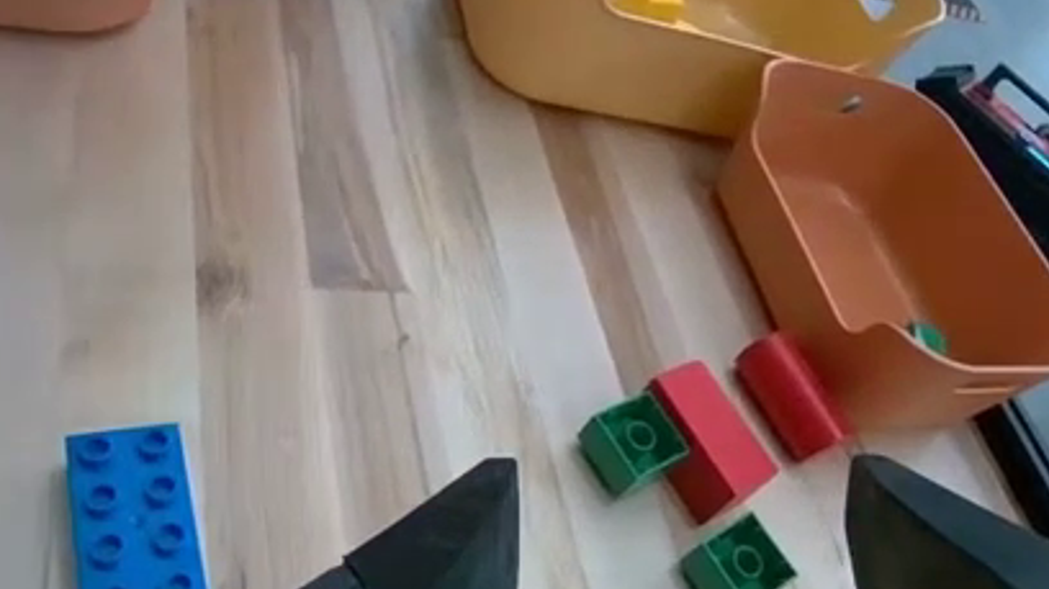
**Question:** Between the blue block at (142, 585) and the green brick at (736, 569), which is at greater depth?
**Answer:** green brick

